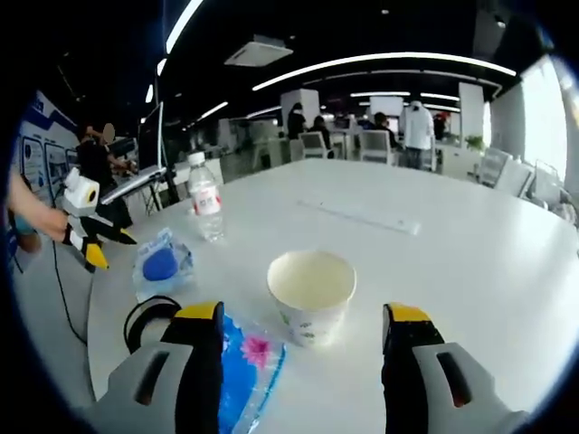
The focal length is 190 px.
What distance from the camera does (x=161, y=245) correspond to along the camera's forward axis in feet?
1.112

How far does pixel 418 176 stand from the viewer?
662mm

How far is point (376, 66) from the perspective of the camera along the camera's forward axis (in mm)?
3369

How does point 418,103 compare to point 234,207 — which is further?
point 418,103

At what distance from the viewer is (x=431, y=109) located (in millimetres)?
3528

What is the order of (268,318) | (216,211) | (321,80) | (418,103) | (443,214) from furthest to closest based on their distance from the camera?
(321,80), (418,103), (443,214), (216,211), (268,318)

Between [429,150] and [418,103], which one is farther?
[429,150]

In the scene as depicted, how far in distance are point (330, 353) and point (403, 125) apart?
273.5 cm

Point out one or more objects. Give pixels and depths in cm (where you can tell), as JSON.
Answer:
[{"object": "paper cup", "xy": [310, 291], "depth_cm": 13.5}, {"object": "thin flat strip", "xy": [357, 217], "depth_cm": 39.7}, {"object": "blue packet", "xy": [243, 372], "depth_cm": 12.9}, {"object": "white table", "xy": [470, 262]}]

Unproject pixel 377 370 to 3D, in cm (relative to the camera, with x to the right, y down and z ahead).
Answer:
(7.1, 13.8, 12.5)

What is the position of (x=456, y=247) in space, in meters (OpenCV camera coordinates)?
(0.281, 0.048, 0.258)

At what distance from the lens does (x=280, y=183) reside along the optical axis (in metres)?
0.695

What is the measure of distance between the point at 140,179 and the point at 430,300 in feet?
2.520

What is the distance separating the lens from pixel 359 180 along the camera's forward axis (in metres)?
0.645

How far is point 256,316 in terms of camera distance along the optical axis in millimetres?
199

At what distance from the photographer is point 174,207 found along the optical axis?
0.597m

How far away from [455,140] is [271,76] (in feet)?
16.121

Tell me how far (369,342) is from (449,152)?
300.1 cm
